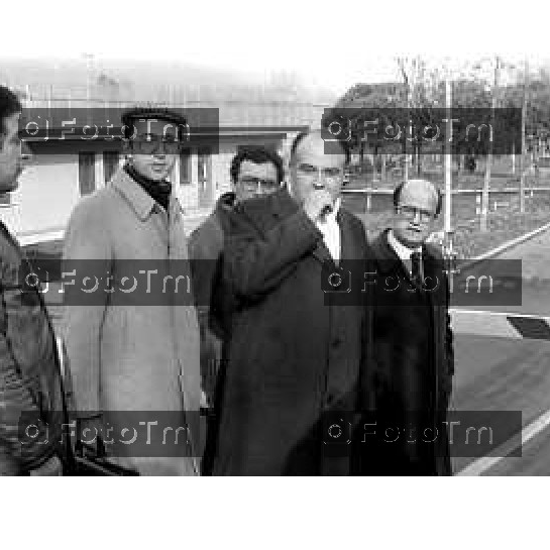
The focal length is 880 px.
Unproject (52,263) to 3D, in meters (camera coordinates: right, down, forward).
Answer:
(-0.49, -0.02, 1.97)

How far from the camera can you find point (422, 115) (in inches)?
81.0

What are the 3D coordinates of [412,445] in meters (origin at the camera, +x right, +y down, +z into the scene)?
(0.35, 0.43, 2.23)

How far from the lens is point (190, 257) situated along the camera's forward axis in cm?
206

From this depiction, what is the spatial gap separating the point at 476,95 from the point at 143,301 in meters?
0.91

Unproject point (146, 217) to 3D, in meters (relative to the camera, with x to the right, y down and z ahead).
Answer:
(-0.29, -0.13, 1.99)

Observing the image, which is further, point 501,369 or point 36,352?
point 501,369

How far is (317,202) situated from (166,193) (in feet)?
1.20

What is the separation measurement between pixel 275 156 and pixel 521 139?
593 millimetres

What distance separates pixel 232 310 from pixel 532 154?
2.63 ft

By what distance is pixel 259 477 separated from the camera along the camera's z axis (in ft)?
7.03

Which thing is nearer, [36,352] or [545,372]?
[36,352]

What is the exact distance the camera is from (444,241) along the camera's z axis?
2.12m

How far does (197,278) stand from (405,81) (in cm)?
67

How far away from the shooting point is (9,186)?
1.88 metres

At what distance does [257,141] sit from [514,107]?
24.3 inches

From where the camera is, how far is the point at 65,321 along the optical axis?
1987 millimetres

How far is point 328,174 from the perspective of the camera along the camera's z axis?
191 cm

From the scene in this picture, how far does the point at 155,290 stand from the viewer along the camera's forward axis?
2.02 metres

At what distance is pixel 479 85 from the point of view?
2.07 m
